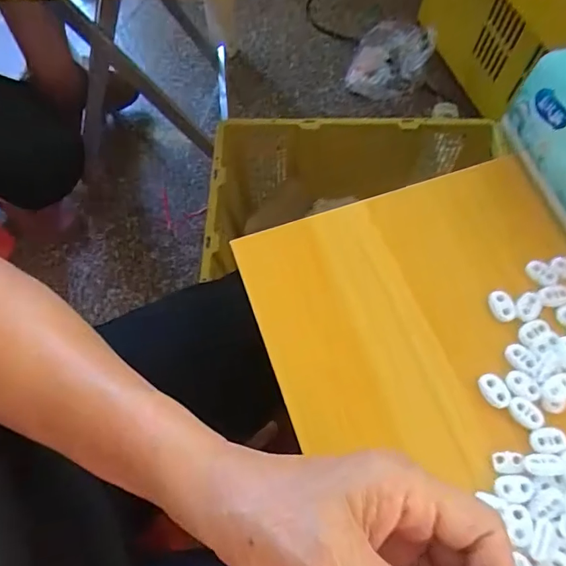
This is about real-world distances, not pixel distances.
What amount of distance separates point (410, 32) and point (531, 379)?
96.0 centimetres

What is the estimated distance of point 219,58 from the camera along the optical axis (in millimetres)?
1014

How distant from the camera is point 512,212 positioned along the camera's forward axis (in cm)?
38.2

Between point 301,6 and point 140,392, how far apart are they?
1.18m

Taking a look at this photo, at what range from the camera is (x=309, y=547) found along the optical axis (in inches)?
6.52

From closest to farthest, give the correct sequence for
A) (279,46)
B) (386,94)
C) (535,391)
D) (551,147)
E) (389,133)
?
(535,391) < (551,147) < (389,133) < (386,94) < (279,46)

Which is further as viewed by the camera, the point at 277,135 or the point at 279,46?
the point at 279,46

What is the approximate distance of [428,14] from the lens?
120.0cm

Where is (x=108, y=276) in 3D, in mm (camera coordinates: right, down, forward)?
(-355, -14, 915)

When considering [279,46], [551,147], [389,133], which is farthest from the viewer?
[279,46]

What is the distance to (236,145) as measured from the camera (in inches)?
30.19

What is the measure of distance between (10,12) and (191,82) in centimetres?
40.9

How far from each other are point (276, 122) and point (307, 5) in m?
0.58

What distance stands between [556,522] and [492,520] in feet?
0.42

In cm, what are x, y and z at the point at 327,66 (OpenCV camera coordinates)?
(11.0, -53.3, 111.1)

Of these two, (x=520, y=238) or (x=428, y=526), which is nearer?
(x=428, y=526)

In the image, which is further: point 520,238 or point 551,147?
point 520,238

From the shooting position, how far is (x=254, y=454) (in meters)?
0.21

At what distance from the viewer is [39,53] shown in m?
0.93

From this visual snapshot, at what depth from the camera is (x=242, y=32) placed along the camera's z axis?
1.13 metres

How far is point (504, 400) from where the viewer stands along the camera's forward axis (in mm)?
294

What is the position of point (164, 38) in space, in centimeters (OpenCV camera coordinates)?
(-28.7, -59.5, 109.7)

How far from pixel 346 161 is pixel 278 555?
70.8 centimetres
